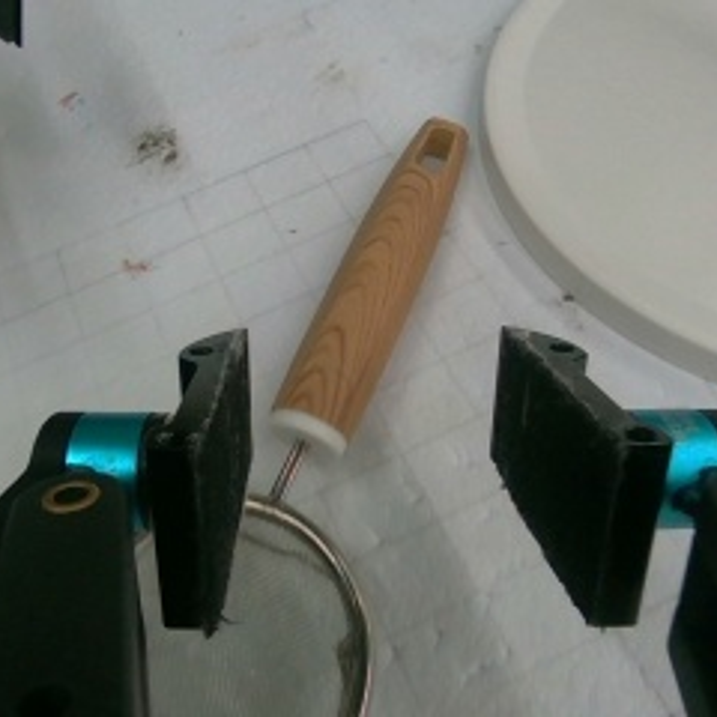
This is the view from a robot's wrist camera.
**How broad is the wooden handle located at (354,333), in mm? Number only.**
21

